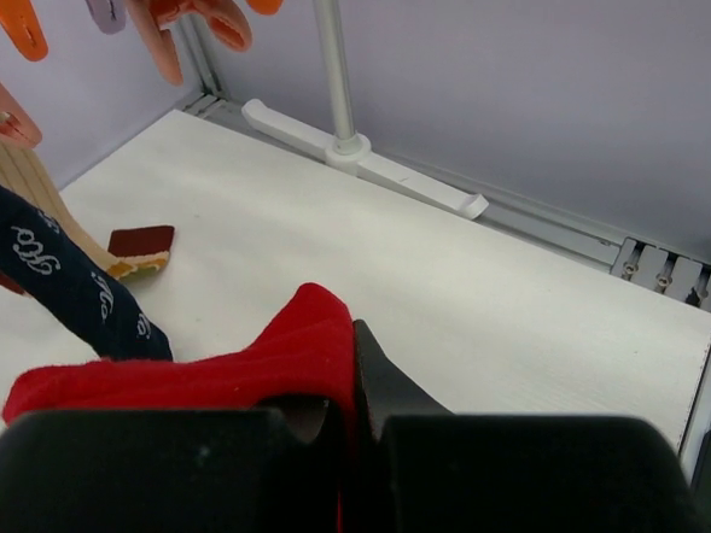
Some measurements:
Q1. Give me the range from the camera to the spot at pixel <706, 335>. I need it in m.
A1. It's about 0.379 m away.

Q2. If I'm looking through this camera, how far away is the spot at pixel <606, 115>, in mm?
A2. I'd say 443 mm.

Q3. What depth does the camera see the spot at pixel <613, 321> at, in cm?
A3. It's 39.8 cm away.

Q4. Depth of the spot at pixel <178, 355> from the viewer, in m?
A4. I'd estimate 0.428 m.

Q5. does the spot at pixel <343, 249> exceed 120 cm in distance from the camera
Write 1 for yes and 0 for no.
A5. 0

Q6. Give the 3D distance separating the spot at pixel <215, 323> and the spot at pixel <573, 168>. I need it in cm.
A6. approx 39.8 cm

